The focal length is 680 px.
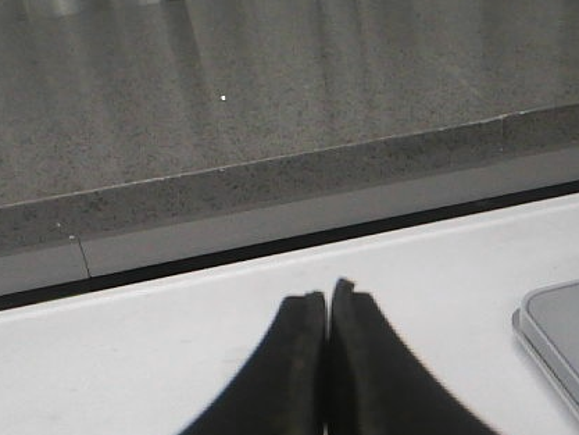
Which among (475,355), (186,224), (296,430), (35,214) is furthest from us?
(186,224)

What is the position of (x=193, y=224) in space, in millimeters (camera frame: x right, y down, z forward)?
(-82, 6, 594)

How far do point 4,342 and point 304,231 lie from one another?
25.8cm

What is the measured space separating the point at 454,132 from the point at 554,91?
0.115m

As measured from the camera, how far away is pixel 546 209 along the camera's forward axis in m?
0.621

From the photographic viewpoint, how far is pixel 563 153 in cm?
62.2

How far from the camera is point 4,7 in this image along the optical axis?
109.4 cm

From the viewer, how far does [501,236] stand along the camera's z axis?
594mm

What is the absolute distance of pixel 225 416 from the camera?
0.081 metres

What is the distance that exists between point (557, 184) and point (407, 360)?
0.600 meters

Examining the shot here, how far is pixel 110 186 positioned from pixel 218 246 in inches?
4.33

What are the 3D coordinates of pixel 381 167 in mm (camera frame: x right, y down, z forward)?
(79, -43, 580)

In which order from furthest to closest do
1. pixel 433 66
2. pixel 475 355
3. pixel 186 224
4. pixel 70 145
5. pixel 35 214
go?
pixel 433 66
pixel 70 145
pixel 186 224
pixel 35 214
pixel 475 355

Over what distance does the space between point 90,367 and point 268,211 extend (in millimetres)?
189

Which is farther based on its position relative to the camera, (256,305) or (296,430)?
(256,305)

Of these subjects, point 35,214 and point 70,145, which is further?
point 70,145

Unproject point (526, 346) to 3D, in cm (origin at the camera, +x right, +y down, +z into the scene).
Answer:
(15.9, 8.6, 45.5)

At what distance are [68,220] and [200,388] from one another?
0.591 feet

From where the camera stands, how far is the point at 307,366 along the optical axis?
0.317ft

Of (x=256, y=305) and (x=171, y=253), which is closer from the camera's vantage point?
(x=256, y=305)

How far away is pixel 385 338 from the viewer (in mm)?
102

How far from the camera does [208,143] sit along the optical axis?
60.1 cm

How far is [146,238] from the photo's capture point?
0.592 meters
